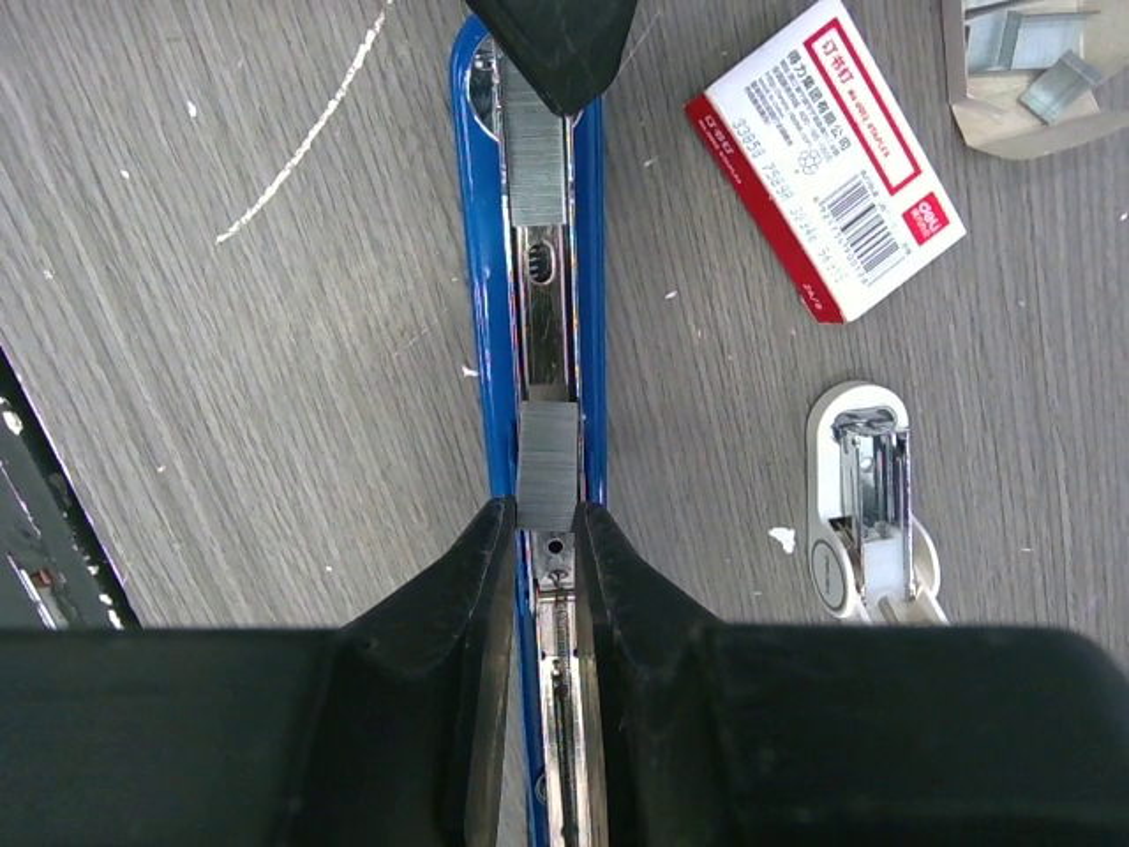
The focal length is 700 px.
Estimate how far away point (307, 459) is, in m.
0.192
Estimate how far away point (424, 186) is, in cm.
17.5
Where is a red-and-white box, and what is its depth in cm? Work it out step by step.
Position in the image: (805, 127)
Opposite edges: (759, 50), (904, 281)
Span in the image = √((904 − 759)² + (281 − 50)²) = 273 px
True span ≈ 6.7 cm
Depth = focal length × true span / span in the image = 700 × 6.7 / 273 = 17.2 cm
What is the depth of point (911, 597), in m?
0.195
